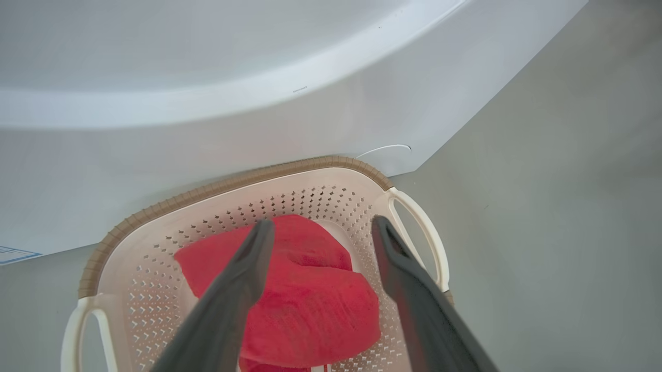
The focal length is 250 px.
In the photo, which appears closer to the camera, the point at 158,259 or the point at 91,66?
the point at 91,66

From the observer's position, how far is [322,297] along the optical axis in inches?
9.41

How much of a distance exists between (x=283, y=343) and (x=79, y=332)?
149mm

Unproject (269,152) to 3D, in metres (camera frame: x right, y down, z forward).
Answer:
(-0.055, -0.026, 0.231)

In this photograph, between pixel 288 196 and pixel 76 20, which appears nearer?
pixel 76 20

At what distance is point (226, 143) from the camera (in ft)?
0.65

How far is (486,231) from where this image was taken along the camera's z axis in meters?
0.42

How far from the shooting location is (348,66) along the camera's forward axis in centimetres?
17.0

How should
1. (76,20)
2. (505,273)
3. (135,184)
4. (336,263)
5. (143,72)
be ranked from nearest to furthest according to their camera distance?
(76,20) < (143,72) < (135,184) < (336,263) < (505,273)

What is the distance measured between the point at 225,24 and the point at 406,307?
0.15m

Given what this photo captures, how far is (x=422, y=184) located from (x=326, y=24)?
339 mm

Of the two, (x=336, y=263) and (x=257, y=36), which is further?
(x=336, y=263)

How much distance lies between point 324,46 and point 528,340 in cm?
48.5

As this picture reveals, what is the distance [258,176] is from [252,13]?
0.15 metres

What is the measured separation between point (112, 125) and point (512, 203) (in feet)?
1.83

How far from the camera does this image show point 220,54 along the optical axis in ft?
0.48

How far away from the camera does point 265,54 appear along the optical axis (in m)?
0.16

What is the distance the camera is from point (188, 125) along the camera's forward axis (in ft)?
0.55

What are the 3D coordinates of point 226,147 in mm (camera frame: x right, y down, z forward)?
(-83, -27, 203)

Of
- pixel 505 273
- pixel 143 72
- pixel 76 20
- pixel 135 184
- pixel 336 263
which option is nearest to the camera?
pixel 76 20

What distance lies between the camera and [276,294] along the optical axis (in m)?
0.23

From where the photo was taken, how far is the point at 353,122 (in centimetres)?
23.3

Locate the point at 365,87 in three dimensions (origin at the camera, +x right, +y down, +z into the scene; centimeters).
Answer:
(2.7, -7.0, 19.1)
